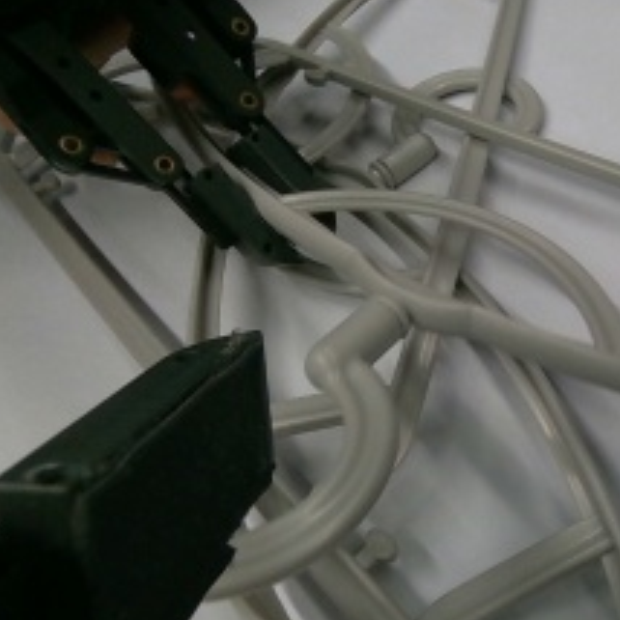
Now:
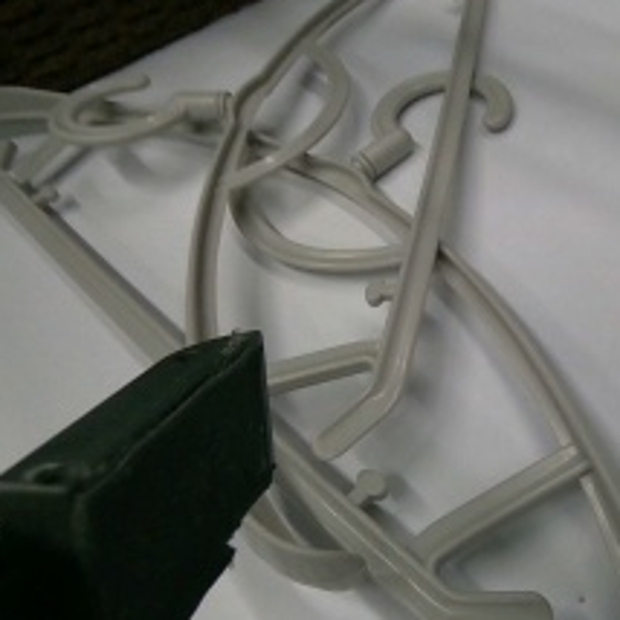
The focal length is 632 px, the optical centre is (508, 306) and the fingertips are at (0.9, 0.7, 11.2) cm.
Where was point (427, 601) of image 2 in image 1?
out of view
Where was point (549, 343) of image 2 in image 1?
[573, 396]
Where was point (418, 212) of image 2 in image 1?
[440, 232]
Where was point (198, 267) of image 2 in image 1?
[204, 276]
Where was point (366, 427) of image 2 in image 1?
[378, 468]
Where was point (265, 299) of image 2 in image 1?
[271, 317]
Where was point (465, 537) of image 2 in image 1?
[480, 614]
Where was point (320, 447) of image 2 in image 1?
[326, 497]
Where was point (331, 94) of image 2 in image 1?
[354, 88]
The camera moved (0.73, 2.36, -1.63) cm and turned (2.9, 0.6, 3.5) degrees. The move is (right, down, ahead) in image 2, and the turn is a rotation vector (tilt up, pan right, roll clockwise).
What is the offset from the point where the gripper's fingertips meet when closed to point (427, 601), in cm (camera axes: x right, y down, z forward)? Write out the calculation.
Match in image 1: out of view, so can't triangulate
Estimated depth ≈ 15.8 cm
Right of the camera = (x - centre x) · depth / focal length = (427 - 508) · 15.8 / 632 = -2.0 cm
Down from the camera = (y - centre y) · depth / focal length = (601 - 306) · 15.8 / 632 = 7.4 cm
Offset = (right, down, depth) - fingertips = (-2.0, 7.4, 15.8) - (0.9, 0.7, 11.2) = (-2.9, 6.7, 4.6) cm
Between the fingers? no
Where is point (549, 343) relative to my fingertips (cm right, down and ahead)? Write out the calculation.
Match in image 1: (573, 396)
Lens distortion: small
Corrected for the turn = (573, 396) rotated by (-2.9, -0.6, -3.5) degrees = (573, 425)
Parallax in y = 425 - 343 = 82 px
Pixels from centre = 425 - 306 = 119 px
Depth = (focal length · move down - pixels from centre · move ahead) / parallax = (632 · 2.36 - 119 · (-1.63)) / 82 = (1491.52 - (-193.97)) / 82 = 1685.49 / 82 = 20.6 cm
Right of the camera = (x - centre x) · depth / focal length = (549 - 508) · 20.6 / 632 = 1.3 cm
Down from the camera = (y - centre y) · depth / focal length = (343 - 306) · 20.6 / 632 = 1.2 cm
Offset = (right, down, depth) - fingertips = (1.3, 1.2, 20.6) - (0.9, 0.7, 11.2) = (0.4, 0.5, 9.4) cm
Between the fingers? no
